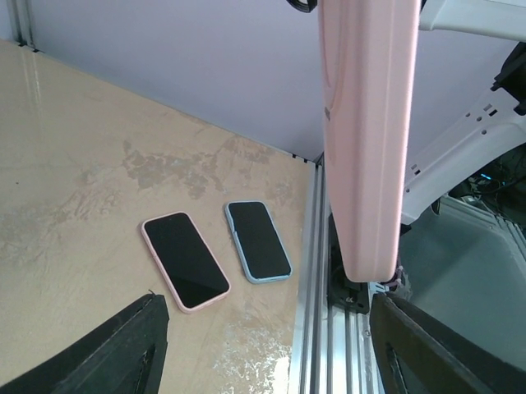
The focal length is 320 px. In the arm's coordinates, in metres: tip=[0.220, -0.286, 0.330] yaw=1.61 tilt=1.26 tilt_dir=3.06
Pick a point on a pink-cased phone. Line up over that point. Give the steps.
Pink-cased phone: at (222, 295)
Where the gripper would land: below the image
Error right in the image ≈ 0.042 m
Error up in the image ≈ 0.171 m
Image right, in the arm's axes = (cos(yaw), sin(yaw)) = (cos(1.61), sin(1.61)) = (-0.039, 0.999)
Image up, in the arm's axes = (-sin(yaw), cos(yaw)) = (-0.999, -0.039)
Move = error right × image right + error up × image up = 0.042 × (-0.039, 0.999) + 0.171 × (-0.999, -0.039) = (-0.172, 0.035) m
New position = tip + move = (0.220, -0.286) + (-0.172, 0.035) = (0.048, -0.251) m
Distance to move = √((-0.172)² + 0.035²) = 0.176 m
Lined up already (within 0.02 m)? 0.176 ≥ 0.02, so no
